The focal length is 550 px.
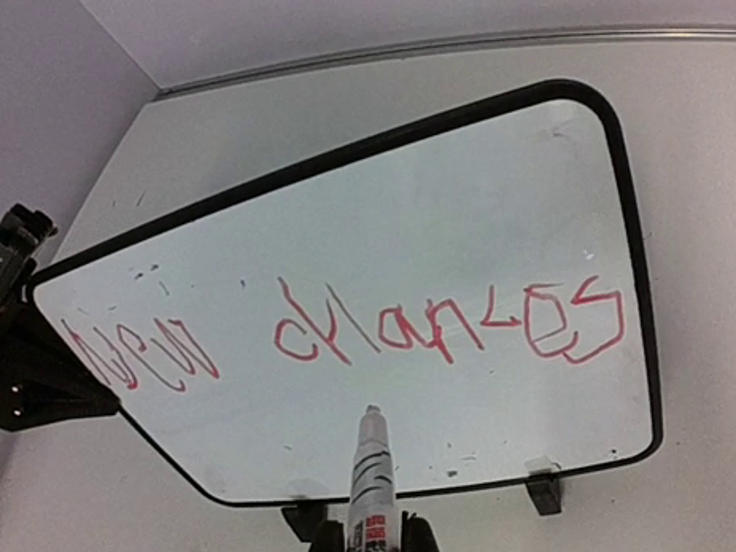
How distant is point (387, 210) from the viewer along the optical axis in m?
0.194

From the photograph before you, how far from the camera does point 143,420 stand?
1.008 ft

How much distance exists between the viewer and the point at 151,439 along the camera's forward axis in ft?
1.051

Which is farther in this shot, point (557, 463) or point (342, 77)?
point (342, 77)

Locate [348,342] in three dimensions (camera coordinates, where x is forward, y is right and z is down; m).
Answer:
(0.238, -0.008, 0.029)

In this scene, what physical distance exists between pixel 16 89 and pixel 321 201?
0.699 metres

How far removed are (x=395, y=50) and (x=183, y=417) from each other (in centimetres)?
47.9

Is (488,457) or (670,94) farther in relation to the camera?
(670,94)

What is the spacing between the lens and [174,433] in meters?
0.310

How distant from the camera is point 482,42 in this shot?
544mm

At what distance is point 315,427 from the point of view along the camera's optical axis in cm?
28.1

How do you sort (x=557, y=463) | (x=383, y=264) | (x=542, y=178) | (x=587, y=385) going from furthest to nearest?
(x=557, y=463) > (x=587, y=385) > (x=383, y=264) > (x=542, y=178)

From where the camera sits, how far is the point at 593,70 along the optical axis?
438 millimetres

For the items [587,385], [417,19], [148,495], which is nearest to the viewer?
[587,385]

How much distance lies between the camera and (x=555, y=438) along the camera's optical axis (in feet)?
0.838

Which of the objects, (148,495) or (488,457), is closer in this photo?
(488,457)

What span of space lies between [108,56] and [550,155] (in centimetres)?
82.5

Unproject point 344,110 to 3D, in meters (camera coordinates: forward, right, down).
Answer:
(0.560, -0.025, -0.174)

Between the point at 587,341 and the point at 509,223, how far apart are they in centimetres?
6.6

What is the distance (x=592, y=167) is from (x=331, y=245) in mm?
99

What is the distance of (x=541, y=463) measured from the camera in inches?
10.68

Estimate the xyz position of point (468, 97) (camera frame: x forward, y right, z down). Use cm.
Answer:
(48.9, 9.4, -16.7)

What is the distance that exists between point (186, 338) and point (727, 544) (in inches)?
12.06
